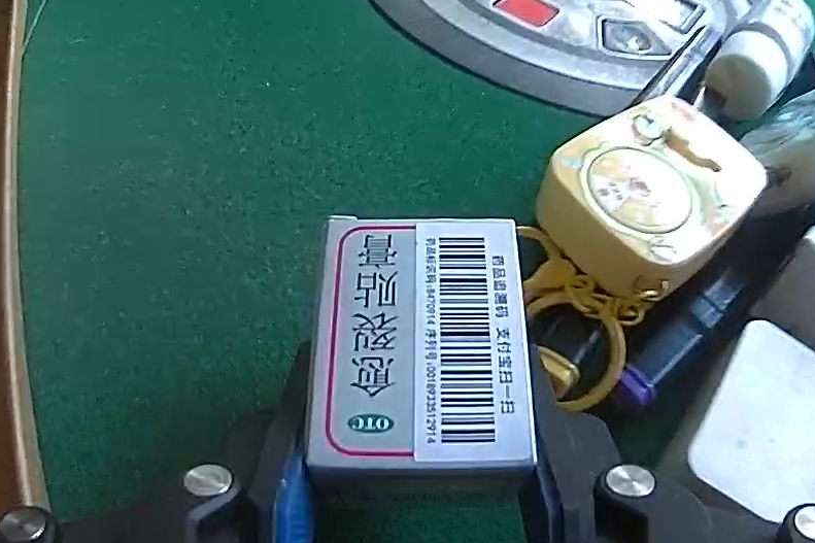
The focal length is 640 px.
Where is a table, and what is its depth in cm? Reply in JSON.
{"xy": [240, 114], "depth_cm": 20.5}
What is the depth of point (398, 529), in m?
0.125
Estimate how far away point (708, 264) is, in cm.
16.2
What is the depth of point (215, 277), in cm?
16.3
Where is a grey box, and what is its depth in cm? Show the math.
Pixel: (425, 341)
Edges: (315, 348), (527, 340)
Apparent span = sqrt((527 - 315)^2 + (348 - 340)^2) = 212 px
Real span: about 3.2 cm
Distance = focal length * real span / apparent span = 640 * 3.2 / 212 = 9.7 cm
